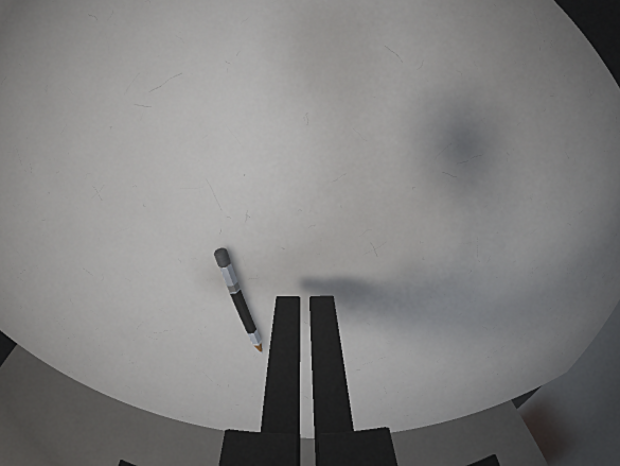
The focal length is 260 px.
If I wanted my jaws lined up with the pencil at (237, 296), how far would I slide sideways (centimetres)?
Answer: 4.4 cm to the left
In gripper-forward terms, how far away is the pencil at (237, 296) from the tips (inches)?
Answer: 0.6 in
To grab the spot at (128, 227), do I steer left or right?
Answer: left
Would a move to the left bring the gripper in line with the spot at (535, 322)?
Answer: no
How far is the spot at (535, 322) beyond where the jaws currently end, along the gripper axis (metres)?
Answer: 0.042 m
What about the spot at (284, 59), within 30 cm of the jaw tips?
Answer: yes
